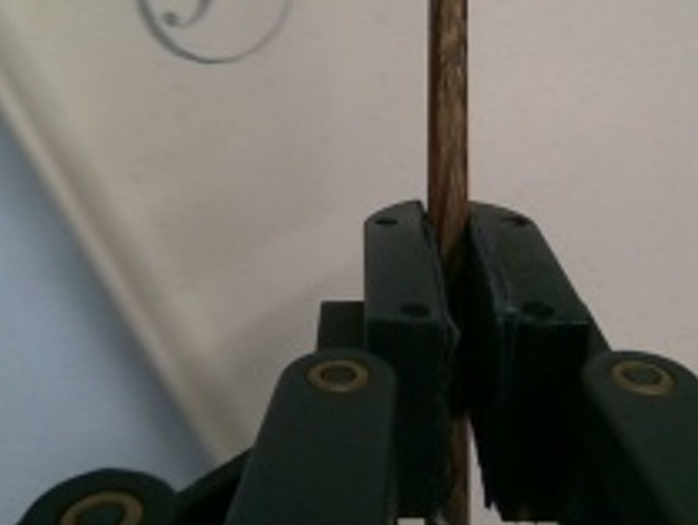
(1) Which has more distance from the camera: the spot at (409, 225) or the spot at (502, 322)?
Solution: the spot at (409, 225)
(2) Compute the depth of the spot at (248, 349) in camera coordinates.
Solution: 13.6 cm
(3) how far the spot at (502, 322) from the spot at (248, 349)
Solution: 6.9 cm
(4) is the spot at (652, 463) closer than 2.6 cm to the camera
Solution: no
